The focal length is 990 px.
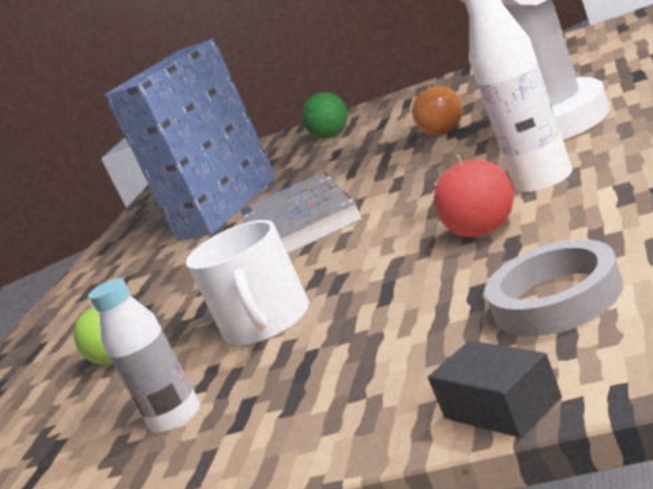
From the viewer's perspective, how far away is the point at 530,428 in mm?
619

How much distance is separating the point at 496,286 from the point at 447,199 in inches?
6.09

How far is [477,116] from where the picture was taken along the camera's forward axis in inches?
50.13

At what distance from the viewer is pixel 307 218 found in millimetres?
1104

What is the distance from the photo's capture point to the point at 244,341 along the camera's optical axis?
2.987 ft

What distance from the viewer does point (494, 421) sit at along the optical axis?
24.63 inches

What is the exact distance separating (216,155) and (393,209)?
1.006 feet

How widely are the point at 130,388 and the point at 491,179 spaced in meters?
0.36

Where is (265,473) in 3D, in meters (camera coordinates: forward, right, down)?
(0.698, -0.043, 0.161)

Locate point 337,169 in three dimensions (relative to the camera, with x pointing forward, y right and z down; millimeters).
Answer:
(1306, 14, -98)

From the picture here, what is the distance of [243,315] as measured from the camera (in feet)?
2.95

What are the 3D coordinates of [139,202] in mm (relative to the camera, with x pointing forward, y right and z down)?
(1571, -293, -66)

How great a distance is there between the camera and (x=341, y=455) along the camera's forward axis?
67.9cm

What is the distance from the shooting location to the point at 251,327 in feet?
2.96

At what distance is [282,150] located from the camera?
151.2cm
